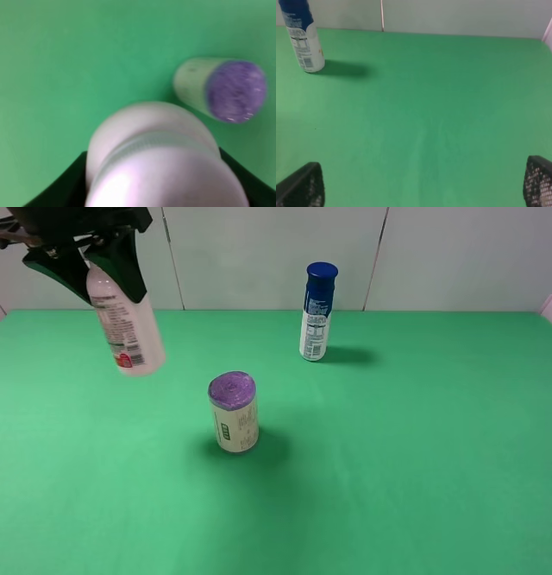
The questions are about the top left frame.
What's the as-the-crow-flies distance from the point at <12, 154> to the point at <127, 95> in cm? 15.2 cm.
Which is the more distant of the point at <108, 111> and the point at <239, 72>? The point at <108, 111>.
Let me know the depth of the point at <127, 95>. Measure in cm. 32.6 cm.
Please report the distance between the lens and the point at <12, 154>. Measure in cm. 31.2 cm.
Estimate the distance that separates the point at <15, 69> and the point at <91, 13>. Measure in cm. 10.5 cm.
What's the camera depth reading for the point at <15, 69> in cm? 29.3 cm.
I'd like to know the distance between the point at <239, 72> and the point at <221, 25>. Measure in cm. 12.2 cm.
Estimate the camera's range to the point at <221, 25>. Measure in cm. 33.1 cm.
